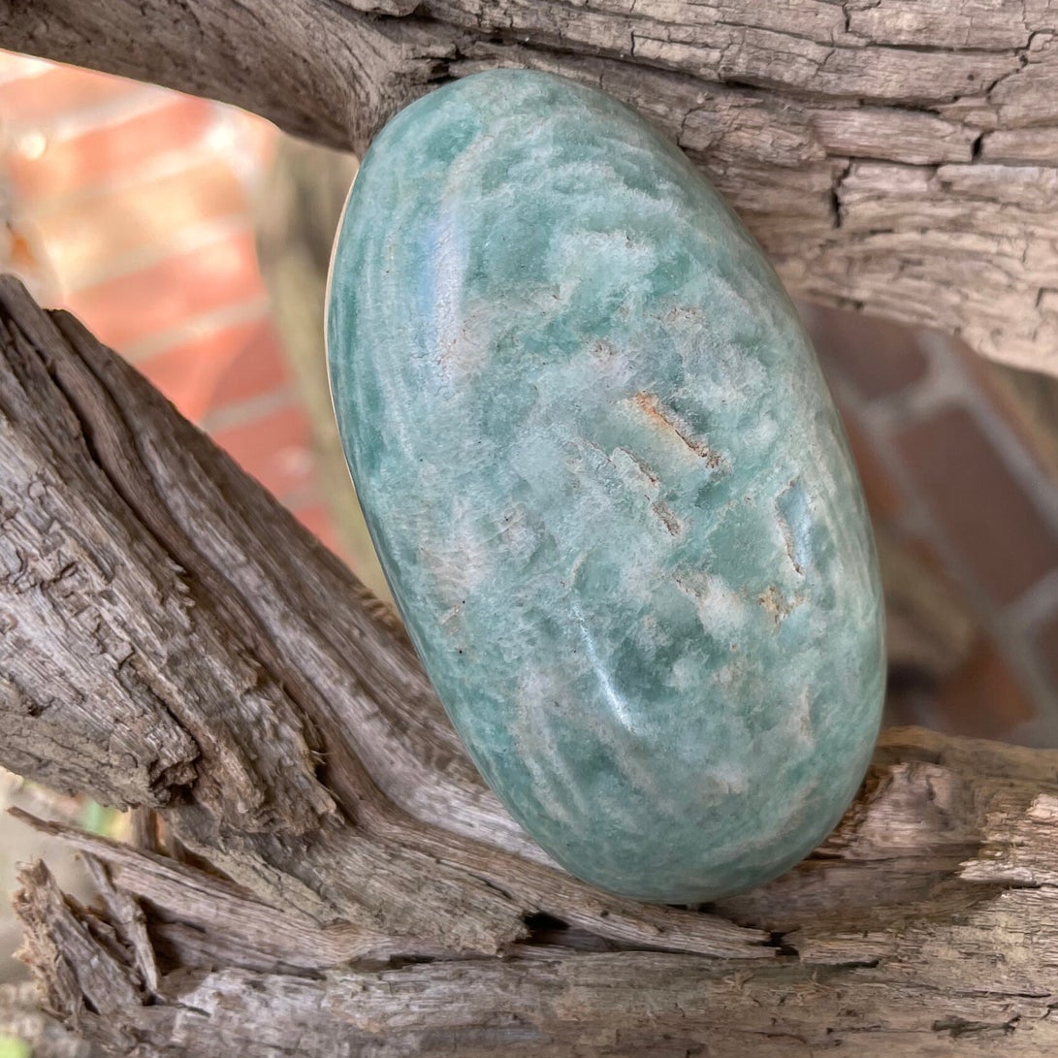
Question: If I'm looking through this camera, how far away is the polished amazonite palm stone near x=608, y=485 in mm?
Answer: Approx. 199mm

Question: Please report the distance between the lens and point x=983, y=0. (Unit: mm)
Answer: Approx. 219mm

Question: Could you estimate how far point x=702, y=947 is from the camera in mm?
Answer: Approx. 217mm

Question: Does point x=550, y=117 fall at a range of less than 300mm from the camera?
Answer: Yes

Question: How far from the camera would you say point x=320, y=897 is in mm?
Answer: Approx. 217mm

